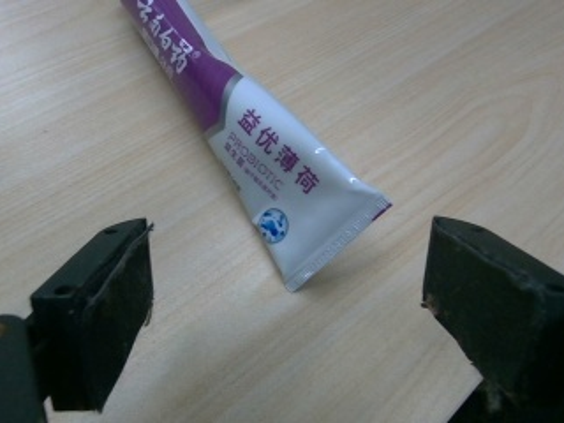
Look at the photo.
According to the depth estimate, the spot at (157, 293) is 5 inches from the camera.
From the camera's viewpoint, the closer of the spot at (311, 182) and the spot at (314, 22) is the spot at (311, 182).
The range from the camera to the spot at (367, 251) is 6 inches.
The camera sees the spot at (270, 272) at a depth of 6 inches.
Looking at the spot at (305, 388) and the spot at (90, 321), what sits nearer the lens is the spot at (90, 321).
